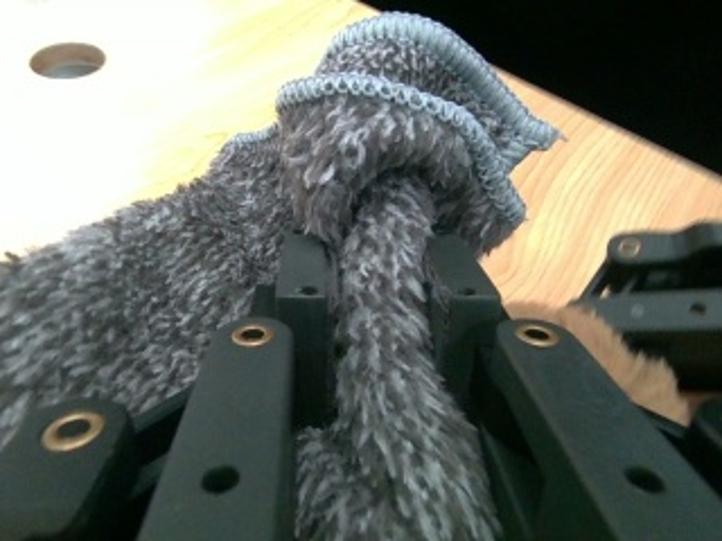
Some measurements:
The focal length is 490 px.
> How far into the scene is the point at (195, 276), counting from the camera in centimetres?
11.4 centimetres
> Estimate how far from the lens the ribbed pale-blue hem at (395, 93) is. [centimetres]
9.9 centimetres
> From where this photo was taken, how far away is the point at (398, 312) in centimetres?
8.9 centimetres
